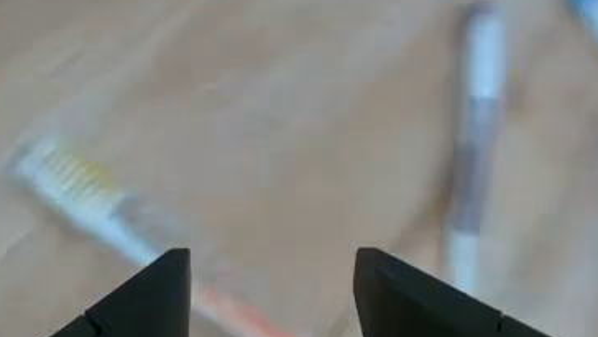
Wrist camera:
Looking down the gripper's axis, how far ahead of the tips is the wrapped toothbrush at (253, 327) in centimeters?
5.0
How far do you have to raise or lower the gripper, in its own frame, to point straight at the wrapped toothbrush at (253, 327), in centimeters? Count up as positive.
-5.2
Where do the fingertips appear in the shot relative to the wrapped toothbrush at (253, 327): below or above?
above
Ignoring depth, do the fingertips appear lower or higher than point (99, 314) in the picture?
higher
